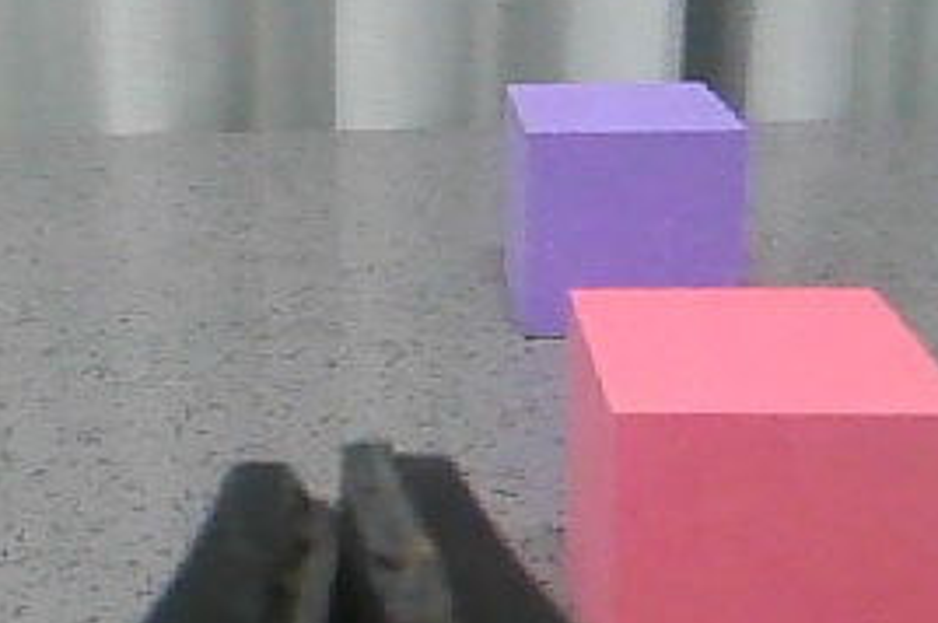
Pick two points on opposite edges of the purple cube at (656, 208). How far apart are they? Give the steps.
True size: about 6.4 cm
Endpoints: (509, 208), (743, 208)
Size in the image = 743 - 509 = 234 px
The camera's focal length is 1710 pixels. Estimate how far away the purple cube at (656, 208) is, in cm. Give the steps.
Distance = focal length * true size / size in the image = 1710 * 6.4 / 234 = 46.8 cm
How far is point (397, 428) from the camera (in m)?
0.43
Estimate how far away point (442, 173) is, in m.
0.66
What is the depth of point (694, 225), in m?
0.48
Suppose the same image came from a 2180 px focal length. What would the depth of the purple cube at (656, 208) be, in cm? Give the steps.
Distance = focal length * true size / size in the image = 2180 * 6.4 / 234 = 59.6 cm
